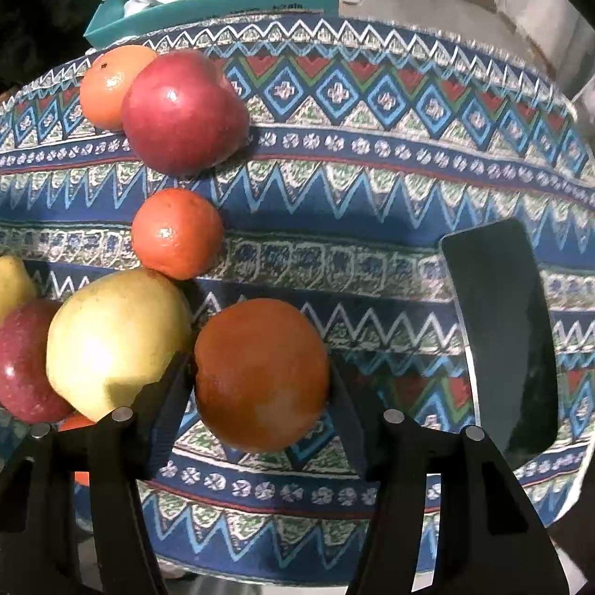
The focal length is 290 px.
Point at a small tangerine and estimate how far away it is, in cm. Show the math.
Pixel: (177, 232)
Opposite edges: (160, 272), (196, 193)
Apparent span = √((196 − 160)² + (272 − 193)²) = 87 px
True span ≈ 4.2 cm
Distance = focal length × true span / apparent span = 290 × 4.2 / 87 = 14.0 cm
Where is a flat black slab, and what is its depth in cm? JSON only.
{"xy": [502, 336], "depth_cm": 12.1}
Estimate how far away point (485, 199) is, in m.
0.139
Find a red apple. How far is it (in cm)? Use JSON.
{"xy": [184, 112], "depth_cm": 11.1}
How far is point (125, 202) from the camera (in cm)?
17.6
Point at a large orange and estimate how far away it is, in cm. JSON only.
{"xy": [261, 374], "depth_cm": 9.2}
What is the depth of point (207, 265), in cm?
14.4
